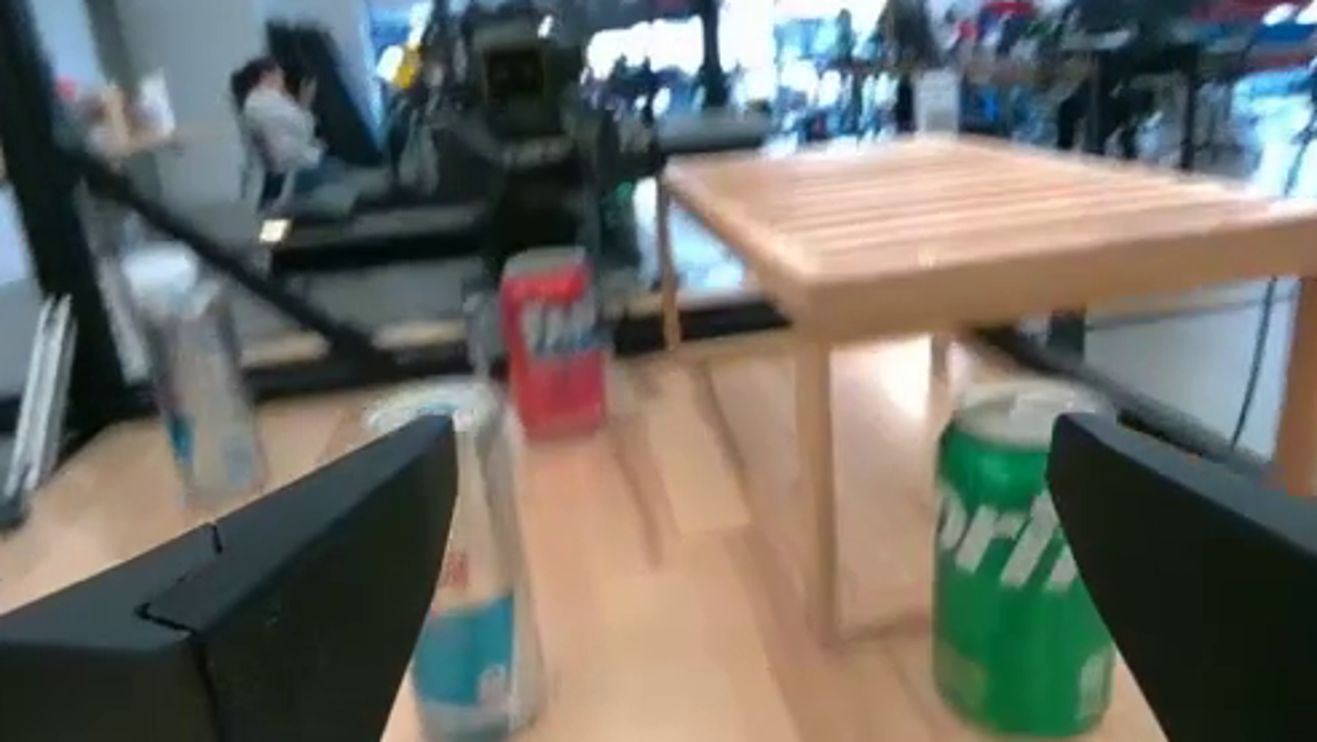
Does the red can at pixel [547, 301] fit in 40 mm of space side to side? -> No
The red can at pixel [547, 301] and the green can at pixel [1023, 654]: which one is nearer to the camera? -> The green can
How much does the red can at pixel [547, 301] measure along its longest side? -> Roughly 130 mm
